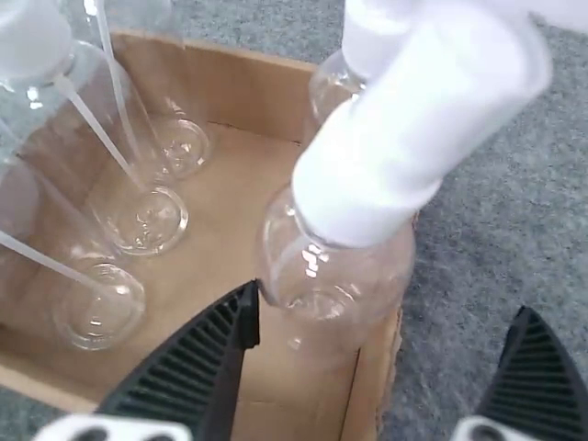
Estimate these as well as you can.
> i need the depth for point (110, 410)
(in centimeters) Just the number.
7.9
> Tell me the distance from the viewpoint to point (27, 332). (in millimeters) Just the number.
180
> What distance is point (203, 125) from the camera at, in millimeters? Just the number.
232
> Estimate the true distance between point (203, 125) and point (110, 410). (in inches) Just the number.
7.0
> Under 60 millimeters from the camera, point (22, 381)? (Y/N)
N
